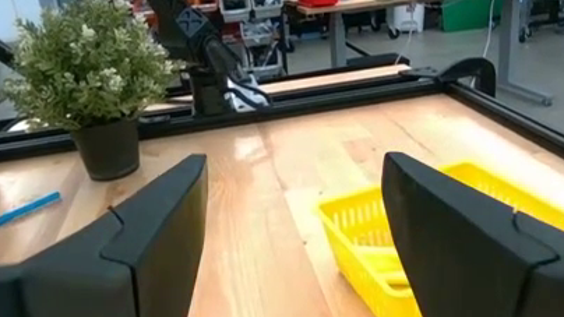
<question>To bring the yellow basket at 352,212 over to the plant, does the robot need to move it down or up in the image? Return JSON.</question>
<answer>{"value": "up"}</answer>
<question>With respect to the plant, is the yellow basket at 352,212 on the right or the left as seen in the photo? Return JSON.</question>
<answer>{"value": "right"}</answer>
